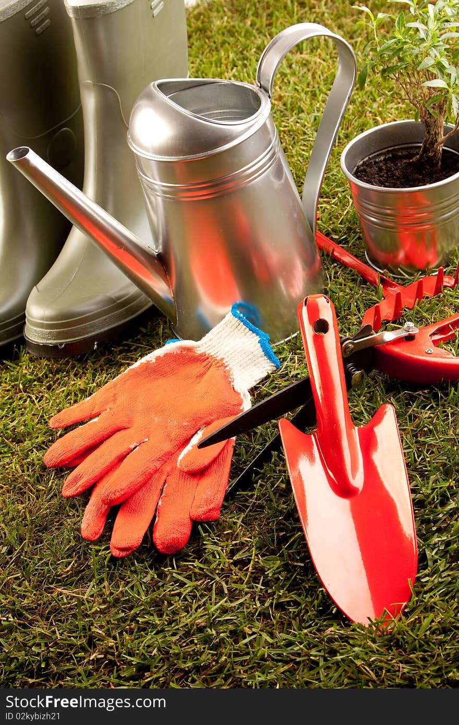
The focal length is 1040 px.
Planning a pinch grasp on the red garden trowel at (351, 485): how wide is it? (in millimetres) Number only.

86

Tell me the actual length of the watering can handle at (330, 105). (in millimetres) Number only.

192

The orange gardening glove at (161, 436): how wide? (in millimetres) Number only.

133

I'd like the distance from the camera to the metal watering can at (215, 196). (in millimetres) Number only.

858

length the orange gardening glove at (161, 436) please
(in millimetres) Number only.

225

